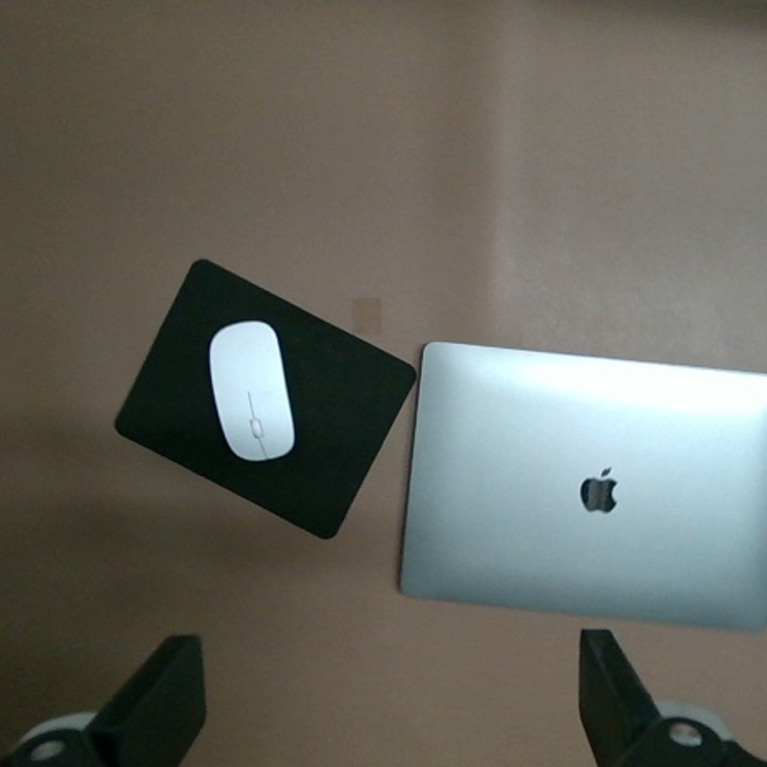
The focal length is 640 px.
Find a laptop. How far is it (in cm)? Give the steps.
Location: (582, 486)
Opposite edges: (585, 615), (610, 359)
Apparent span = √((610 − 585)² + (615 − 359)²) = 257 px
Physical span ≈ 21.2 cm
Distance from the camera = focal length × physical span ÷ apparent span = 640 × 21.2 ÷ 257 = 52.8 cm
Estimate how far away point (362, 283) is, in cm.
52.1
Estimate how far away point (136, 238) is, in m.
0.523
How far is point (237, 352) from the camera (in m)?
0.505
